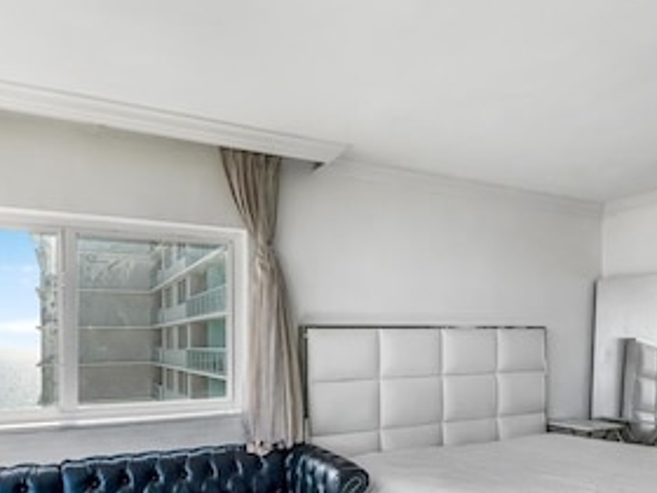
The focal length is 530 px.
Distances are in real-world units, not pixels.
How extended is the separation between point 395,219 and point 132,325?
6.32ft

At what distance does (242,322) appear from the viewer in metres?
3.32

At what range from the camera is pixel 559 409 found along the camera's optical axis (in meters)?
4.40

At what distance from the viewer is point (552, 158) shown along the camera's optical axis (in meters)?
3.65

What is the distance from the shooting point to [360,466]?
283cm

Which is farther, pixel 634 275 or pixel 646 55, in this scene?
pixel 634 275

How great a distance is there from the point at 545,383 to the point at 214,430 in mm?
2711

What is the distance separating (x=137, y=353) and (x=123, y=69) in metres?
1.54

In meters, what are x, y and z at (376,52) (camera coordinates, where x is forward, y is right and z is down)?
(2.34, 0.20, -0.75)

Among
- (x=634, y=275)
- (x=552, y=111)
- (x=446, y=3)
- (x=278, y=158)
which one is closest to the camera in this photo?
(x=446, y=3)

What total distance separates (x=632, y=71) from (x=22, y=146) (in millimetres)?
2971

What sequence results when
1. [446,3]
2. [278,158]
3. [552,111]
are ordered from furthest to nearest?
[278,158] → [552,111] → [446,3]

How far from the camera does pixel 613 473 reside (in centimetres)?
260

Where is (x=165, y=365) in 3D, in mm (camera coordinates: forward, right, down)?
(3196, -995, 755)

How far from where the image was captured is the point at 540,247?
4.52m

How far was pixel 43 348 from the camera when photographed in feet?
9.56

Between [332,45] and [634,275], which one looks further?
[634,275]

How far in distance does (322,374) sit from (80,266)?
61.1 inches

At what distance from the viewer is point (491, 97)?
9.08ft

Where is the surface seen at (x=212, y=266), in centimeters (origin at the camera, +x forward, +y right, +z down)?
(344, -74, 17)

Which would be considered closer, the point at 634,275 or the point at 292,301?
the point at 292,301

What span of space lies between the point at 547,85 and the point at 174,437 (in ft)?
8.84

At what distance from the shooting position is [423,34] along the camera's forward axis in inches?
86.9
